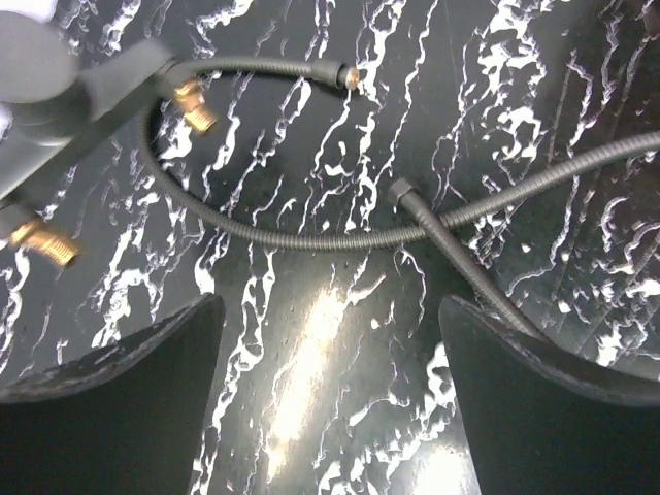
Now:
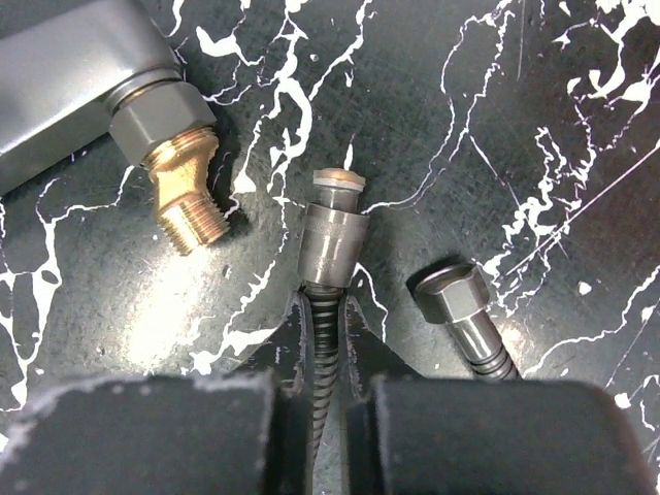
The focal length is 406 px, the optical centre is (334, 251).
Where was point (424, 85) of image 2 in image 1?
[424, 169]
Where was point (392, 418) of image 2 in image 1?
on the gripper
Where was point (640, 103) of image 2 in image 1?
[532, 156]
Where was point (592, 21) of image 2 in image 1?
[498, 127]
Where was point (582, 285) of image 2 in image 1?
[524, 247]
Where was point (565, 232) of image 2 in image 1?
[508, 222]
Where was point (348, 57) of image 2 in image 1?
[389, 164]
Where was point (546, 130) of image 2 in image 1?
[486, 177]
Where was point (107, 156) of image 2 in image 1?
[292, 222]
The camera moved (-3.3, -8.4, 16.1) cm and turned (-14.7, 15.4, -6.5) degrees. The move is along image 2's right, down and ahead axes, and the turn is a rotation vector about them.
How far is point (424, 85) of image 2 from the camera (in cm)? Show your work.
Match in image 1: (424, 169)
Lens distortion: small
Corrected for the turn = (424, 169) rotated by (14.7, -15.4, 6.5) degrees = (331, 61)
Disparity in x = 331 - 424 = -93 px
Pixels from centre = 331 - 334 = -3 px
Depth = (focal length · move right - pixels from centre · move ahead) / disparity = (406 · (-3.3) - (-3) · 16.1) / (-93) = (-1339.8 - (-48.3)) / (-93) = -1291.5 / (-93) = 13.9 cm
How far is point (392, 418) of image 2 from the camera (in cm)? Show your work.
Match in image 1: it moves with the camera, so can't triangulate
Depth by eye ≈ 4.1 cm
